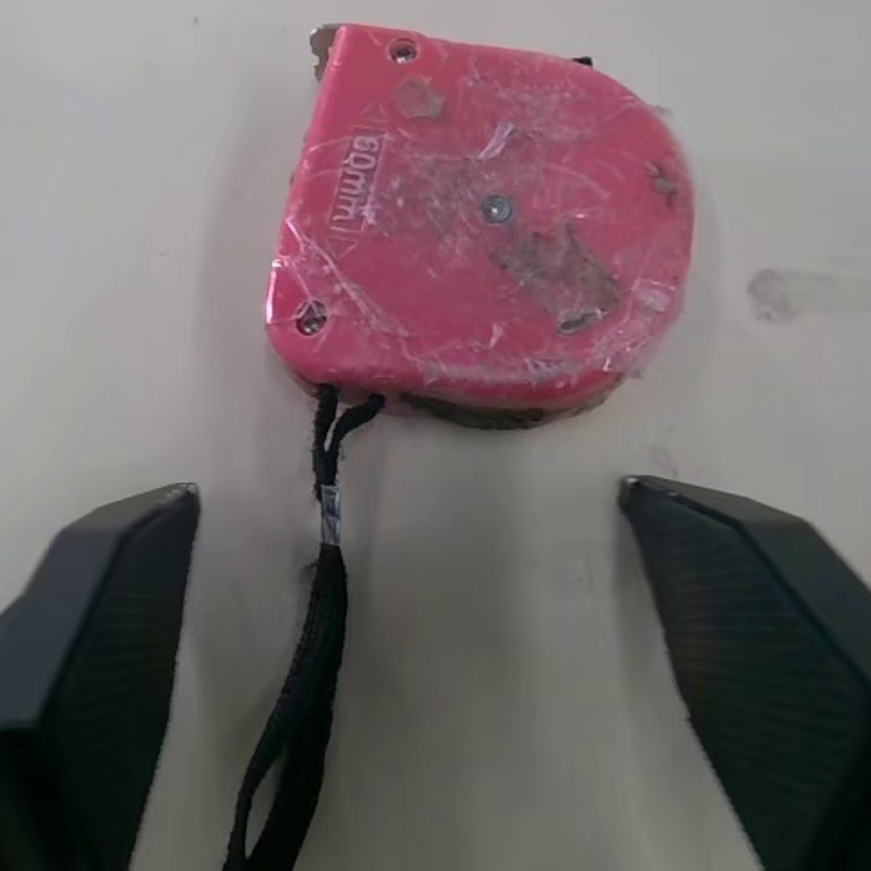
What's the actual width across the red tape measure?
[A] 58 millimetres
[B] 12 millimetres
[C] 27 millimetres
[A]
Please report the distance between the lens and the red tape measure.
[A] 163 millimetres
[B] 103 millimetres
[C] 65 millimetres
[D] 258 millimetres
[B]
